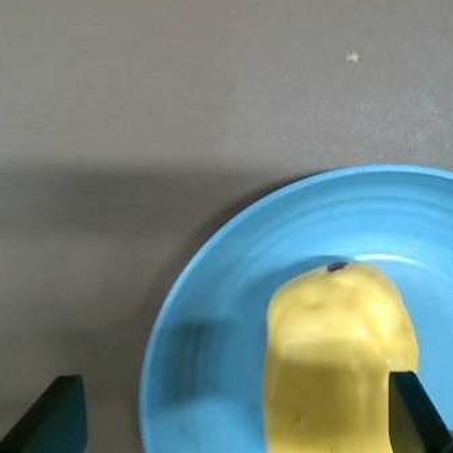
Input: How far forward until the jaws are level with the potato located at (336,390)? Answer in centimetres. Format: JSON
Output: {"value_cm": 0.9}
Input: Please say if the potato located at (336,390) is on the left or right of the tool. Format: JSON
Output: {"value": "right"}
